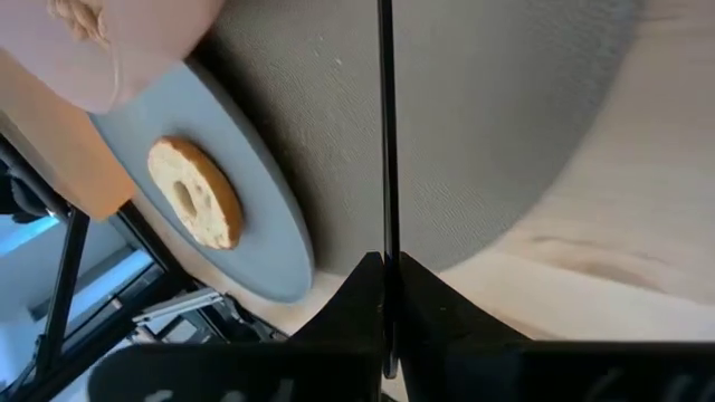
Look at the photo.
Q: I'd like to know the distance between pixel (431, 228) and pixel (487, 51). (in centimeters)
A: 8.0cm.
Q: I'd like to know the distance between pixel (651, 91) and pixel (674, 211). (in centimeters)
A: 3.6cm.
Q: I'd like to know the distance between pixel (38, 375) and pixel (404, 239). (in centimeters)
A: 61.1cm.
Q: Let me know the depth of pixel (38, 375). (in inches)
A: 19.8in.
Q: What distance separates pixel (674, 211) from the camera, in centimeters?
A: 9.8cm.
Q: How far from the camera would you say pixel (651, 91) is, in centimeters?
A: 8.6cm.
